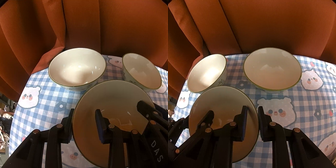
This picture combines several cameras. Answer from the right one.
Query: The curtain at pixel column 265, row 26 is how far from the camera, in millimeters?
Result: I'd estimate 189 mm.
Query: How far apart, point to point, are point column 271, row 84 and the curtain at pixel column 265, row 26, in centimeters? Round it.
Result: It's about 17 cm.
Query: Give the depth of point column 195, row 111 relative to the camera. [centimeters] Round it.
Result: 11 cm or so.
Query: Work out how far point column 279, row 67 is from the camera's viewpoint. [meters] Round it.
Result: It's roughly 0.20 m from the lens.
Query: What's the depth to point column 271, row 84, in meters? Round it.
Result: The depth is 0.19 m.
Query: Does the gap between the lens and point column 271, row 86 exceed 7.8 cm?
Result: Yep
